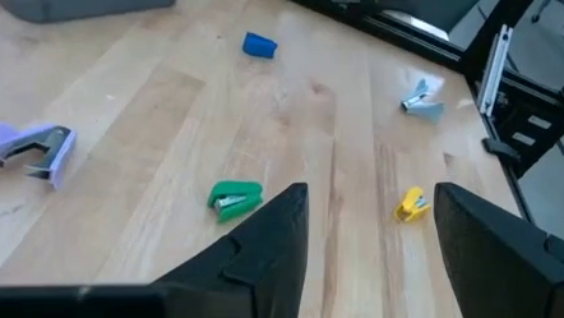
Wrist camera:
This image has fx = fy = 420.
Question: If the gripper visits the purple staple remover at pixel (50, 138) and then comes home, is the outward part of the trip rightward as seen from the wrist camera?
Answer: No

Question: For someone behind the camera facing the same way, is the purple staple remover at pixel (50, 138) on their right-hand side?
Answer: No

